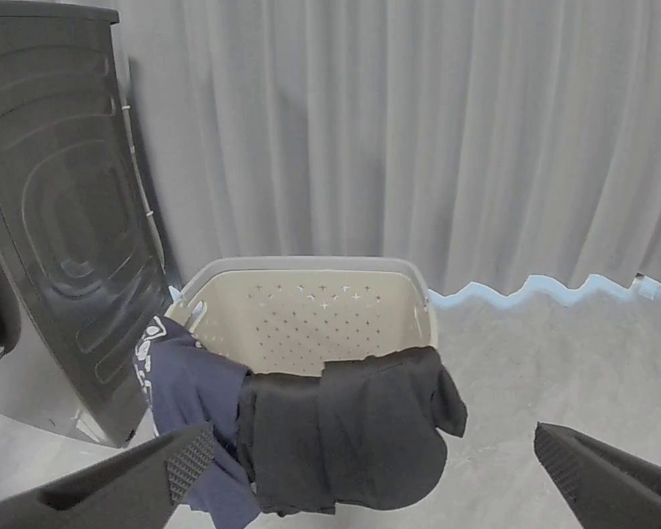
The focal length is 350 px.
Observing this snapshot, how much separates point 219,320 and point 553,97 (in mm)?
901

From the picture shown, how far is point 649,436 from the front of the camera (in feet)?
1.76

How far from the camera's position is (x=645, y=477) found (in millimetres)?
54

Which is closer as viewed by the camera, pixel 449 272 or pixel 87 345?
pixel 87 345

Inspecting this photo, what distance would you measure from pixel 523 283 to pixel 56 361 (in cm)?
118.6

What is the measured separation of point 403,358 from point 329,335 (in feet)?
1.06

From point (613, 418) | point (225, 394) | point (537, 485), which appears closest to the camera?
point (225, 394)

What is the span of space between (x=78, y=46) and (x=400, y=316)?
0.78 m

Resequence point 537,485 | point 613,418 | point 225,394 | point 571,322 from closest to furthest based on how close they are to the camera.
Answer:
point 225,394, point 537,485, point 613,418, point 571,322

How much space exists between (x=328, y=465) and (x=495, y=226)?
79.2 centimetres

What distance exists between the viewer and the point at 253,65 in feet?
2.57

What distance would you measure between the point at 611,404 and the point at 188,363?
2.902 feet

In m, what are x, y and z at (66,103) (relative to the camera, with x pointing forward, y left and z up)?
(0.495, 0.468, 0.275)

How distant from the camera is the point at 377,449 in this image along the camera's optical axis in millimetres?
394

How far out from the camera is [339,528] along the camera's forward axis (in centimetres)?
51.3

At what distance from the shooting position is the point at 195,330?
0.55 metres

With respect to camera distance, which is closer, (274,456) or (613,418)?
(274,456)

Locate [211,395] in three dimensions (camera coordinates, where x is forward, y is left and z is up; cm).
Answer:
(40.3, 14.7, -15.9)

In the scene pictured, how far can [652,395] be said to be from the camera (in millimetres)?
620

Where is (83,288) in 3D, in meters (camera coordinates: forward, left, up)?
(0.573, 0.456, -0.046)

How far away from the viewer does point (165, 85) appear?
79.0 centimetres

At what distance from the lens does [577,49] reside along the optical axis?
0.63 metres

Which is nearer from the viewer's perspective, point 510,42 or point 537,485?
point 537,485
